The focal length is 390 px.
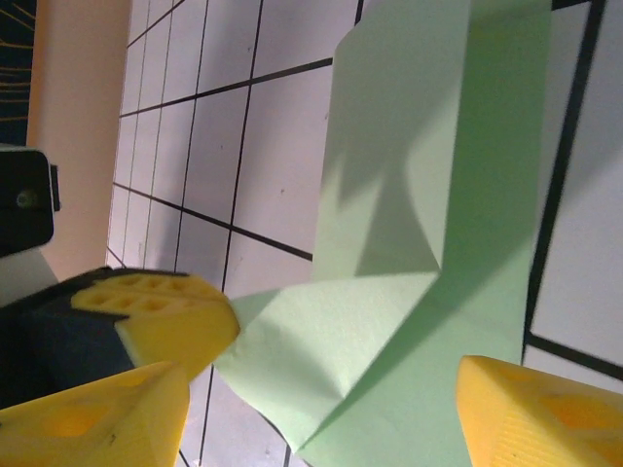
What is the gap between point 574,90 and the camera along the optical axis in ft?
0.356

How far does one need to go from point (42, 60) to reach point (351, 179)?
2.046 feet

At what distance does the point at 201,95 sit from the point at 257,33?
92mm

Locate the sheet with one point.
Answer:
(428, 146)

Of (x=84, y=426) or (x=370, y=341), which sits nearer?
(x=84, y=426)

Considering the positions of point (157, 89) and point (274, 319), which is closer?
point (274, 319)

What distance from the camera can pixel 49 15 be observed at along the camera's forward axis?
1.852ft

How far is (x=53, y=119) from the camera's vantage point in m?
0.588

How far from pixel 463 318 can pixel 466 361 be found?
4.7 cm

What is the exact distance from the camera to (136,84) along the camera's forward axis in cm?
50.4

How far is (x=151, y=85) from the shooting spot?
450 mm

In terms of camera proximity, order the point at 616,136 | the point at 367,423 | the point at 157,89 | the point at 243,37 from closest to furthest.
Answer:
the point at 616,136
the point at 367,423
the point at 243,37
the point at 157,89

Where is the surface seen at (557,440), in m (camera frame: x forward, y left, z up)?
(0.057, -0.037, -0.030)

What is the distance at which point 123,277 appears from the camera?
0.560 feet

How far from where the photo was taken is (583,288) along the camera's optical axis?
0.105m

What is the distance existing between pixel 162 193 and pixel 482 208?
0.344 meters

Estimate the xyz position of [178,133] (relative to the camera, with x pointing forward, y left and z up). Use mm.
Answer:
(366, 127, 99)

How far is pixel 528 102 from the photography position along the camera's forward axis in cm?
11.8
